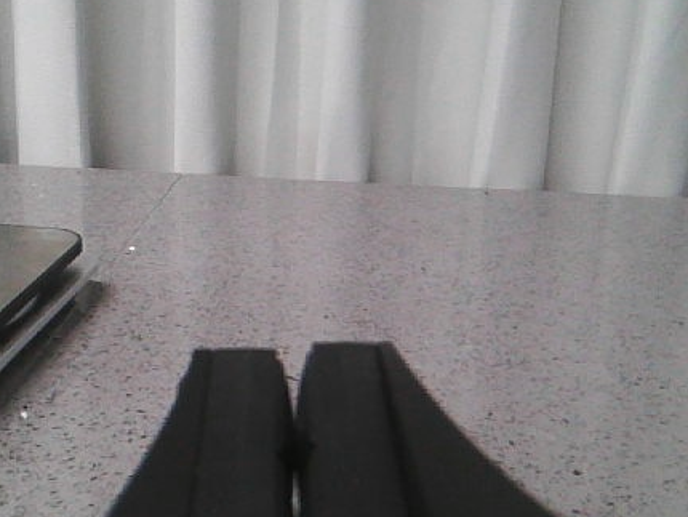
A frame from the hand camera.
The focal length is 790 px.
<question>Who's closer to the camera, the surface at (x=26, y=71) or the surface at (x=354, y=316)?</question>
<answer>The surface at (x=354, y=316).</answer>
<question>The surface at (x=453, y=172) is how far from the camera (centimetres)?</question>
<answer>About 73cm.</answer>
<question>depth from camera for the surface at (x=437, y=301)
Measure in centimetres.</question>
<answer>About 47cm.</answer>
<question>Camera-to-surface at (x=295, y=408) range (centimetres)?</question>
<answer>About 10cm.</answer>
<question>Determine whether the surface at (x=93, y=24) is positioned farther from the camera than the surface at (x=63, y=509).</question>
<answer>Yes.</answer>
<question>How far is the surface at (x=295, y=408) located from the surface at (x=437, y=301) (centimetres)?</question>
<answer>About 38cm.</answer>
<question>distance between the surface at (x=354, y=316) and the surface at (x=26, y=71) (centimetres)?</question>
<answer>About 43cm.</answer>
